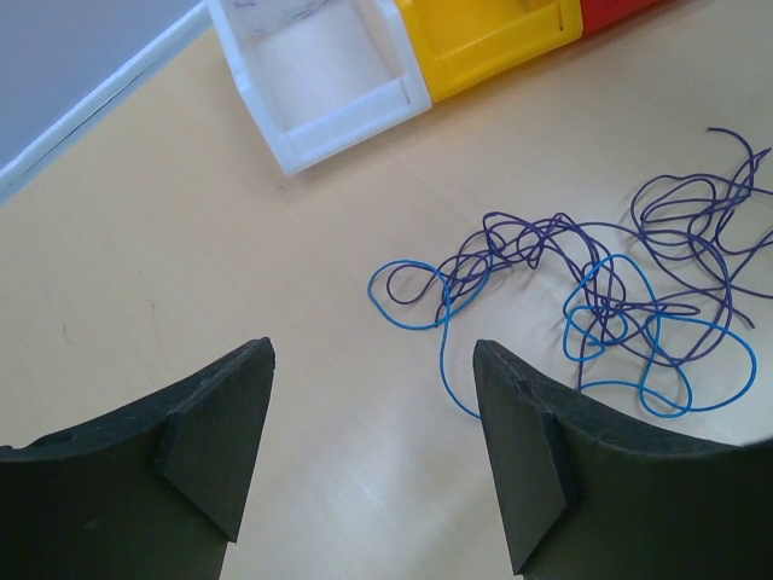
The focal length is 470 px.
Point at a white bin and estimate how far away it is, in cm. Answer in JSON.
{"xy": [326, 71], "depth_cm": 40.4}
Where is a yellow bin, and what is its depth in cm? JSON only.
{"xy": [495, 33], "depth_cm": 33.0}
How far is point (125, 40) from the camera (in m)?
0.45
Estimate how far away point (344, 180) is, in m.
0.37
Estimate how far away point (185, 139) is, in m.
0.41
